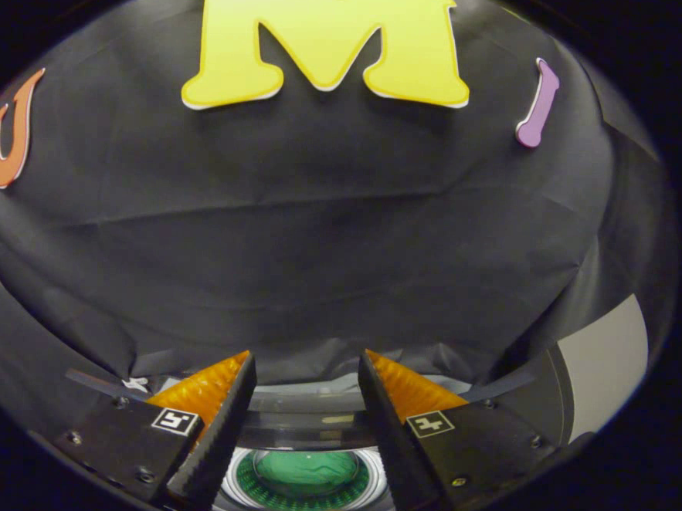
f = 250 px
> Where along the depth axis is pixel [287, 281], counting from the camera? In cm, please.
47.9 cm
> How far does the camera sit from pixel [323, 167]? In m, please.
0.317 m
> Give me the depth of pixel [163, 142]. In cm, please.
22.6 cm
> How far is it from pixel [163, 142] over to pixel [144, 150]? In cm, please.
3.4 cm
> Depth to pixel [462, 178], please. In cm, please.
37.8 cm
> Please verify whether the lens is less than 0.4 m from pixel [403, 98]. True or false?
True
